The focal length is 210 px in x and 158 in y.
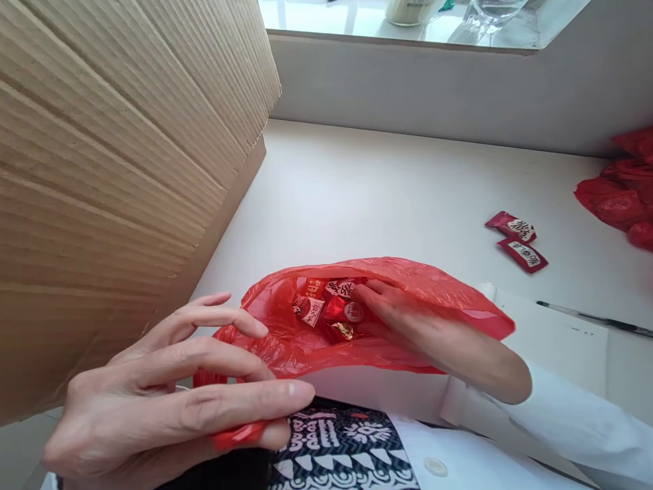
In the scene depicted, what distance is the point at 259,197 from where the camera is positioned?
0.41m

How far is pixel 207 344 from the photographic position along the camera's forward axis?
0.09 m

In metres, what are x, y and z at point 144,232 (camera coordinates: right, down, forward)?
(-0.118, -0.010, 0.124)

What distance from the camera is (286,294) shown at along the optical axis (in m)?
0.24

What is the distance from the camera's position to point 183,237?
0.500ft

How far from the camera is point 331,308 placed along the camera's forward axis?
10.91 inches

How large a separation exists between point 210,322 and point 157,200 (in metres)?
0.11

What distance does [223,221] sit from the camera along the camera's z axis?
311mm

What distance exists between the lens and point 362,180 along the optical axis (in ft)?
1.44

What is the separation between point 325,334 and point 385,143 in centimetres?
46.9

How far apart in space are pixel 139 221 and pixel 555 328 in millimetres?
497

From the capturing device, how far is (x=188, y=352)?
83mm

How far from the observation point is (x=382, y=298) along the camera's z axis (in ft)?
0.72

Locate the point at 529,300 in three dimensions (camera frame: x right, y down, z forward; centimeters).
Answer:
(28.0, 10.4, 34.5)

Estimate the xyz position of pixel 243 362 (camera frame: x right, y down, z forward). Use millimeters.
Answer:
(-38, 71, 94)
